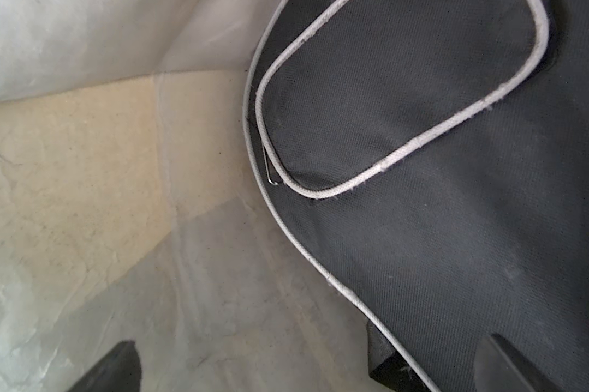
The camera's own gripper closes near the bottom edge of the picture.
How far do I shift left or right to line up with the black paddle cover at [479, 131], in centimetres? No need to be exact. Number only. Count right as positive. +8
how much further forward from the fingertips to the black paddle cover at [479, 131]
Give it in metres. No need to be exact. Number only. 0.09
